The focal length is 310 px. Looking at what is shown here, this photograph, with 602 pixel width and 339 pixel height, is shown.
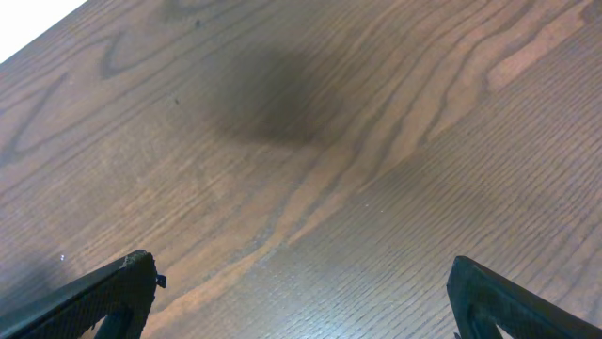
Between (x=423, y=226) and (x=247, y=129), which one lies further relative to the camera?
(x=247, y=129)

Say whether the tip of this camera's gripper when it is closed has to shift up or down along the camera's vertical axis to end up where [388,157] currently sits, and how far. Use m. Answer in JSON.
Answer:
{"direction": "up", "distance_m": 0.044}

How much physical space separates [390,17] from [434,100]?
0.300 feet

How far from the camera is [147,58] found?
1.036 feet

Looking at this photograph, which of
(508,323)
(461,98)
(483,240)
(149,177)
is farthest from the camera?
(149,177)

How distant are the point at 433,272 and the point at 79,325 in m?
0.242

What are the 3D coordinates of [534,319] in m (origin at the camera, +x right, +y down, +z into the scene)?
(0.048, 0.031, 0.061)

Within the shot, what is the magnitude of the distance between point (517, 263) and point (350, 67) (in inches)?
8.45

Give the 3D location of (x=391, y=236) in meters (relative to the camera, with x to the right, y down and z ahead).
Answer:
(0.078, 0.057, 0.253)

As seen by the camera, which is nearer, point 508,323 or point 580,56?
point 508,323

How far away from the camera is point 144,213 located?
0.936 ft

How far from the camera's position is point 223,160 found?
28.5 centimetres

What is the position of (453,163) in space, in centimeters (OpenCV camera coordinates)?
(13.2, -0.4, 25.7)

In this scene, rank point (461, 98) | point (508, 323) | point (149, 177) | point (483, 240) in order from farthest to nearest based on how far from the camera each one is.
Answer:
point (149, 177)
point (461, 98)
point (483, 240)
point (508, 323)

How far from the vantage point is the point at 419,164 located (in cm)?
26.1

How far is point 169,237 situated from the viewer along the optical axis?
0.911 ft

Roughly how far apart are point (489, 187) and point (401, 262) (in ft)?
0.313

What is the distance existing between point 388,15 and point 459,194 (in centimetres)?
17.8

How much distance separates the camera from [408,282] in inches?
9.65

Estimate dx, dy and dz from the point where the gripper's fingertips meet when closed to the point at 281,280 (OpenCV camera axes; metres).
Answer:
(-0.014, 0.060, 0.164)

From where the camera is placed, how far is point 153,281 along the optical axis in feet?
0.322

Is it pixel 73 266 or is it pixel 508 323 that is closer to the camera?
pixel 508 323

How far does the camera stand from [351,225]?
259 mm

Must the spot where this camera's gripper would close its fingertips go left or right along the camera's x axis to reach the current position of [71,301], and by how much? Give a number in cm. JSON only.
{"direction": "left", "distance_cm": 5.0}

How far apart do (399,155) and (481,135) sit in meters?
0.071

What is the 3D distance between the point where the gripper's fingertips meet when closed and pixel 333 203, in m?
0.172

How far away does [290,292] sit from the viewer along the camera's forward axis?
0.838ft
